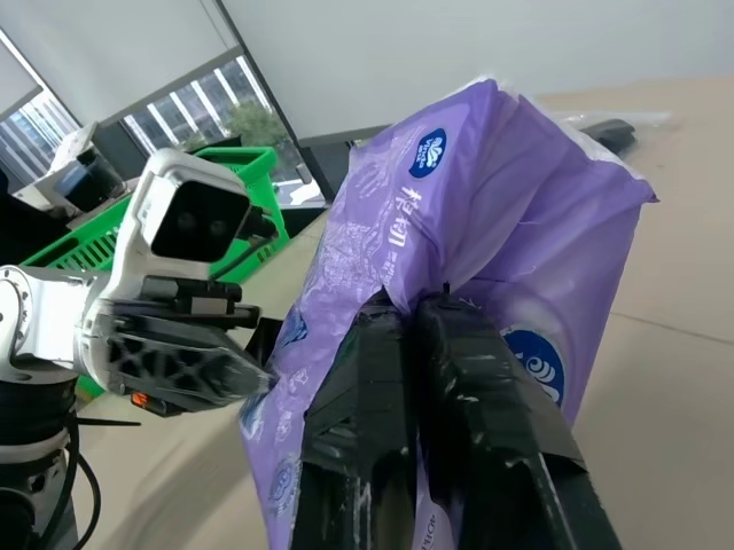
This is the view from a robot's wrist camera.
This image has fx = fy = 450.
**Going by depth from the camera, is the spot at pixel (x=507, y=250) the nearer one relative to the spot at pixel (x=307, y=465)?
A) No B) Yes**
A)

**I need to know which is nearer the camera, the spot at pixel (x=182, y=485) or the spot at pixel (x=580, y=220).
A) the spot at pixel (x=580, y=220) B) the spot at pixel (x=182, y=485)**
A)

**Which is nearer to the camera, would you say: the spot at pixel (x=139, y=481) or the wrapper at (x=483, y=195)?
A) the wrapper at (x=483, y=195) B) the spot at pixel (x=139, y=481)**
A)

**Measure the wrapper at (x=483, y=195) to the spot at pixel (x=182, y=485), straight line.
A) 153 cm B) 75 cm C) 37 cm D) 18 cm**
C)

